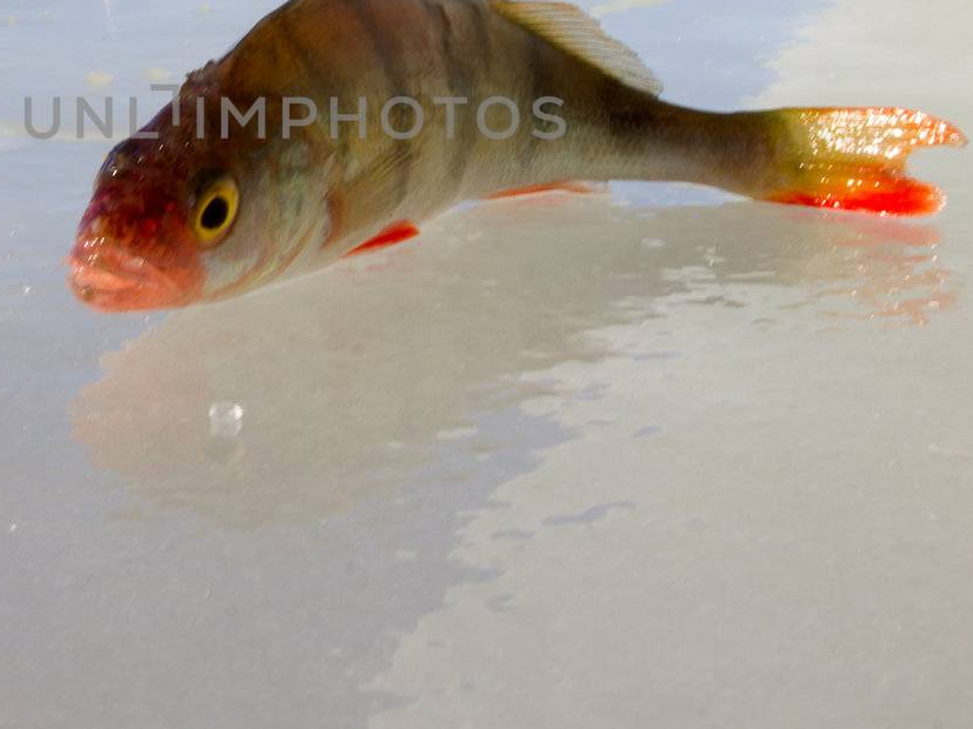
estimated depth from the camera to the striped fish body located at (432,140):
500 millimetres
